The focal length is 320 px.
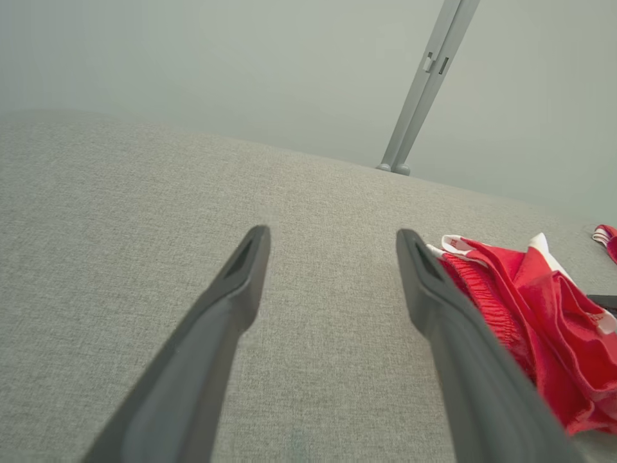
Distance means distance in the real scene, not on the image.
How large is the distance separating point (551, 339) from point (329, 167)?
302 mm

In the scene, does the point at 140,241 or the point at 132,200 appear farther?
the point at 132,200

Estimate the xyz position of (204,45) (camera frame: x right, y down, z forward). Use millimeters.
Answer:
(-203, -362, 597)

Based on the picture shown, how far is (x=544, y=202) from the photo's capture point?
0.837 m

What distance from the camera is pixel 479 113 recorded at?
2.246 ft

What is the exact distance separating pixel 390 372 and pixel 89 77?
0.778m

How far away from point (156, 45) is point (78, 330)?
0.610 m

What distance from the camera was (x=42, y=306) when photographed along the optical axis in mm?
191

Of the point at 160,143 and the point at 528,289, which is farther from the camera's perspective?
the point at 160,143

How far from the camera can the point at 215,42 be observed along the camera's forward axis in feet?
1.948

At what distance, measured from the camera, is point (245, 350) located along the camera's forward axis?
0.652ft

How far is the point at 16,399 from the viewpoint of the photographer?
156mm

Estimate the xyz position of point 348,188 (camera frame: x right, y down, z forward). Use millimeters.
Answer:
(47, -52, 371)

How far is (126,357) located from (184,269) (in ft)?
0.222

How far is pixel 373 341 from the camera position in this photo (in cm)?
22.1

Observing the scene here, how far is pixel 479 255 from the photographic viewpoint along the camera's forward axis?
0.232 metres

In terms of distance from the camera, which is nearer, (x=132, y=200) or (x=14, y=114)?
(x=132, y=200)

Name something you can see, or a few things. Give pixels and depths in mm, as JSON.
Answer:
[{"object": "garment", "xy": [551, 321], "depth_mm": 184}]
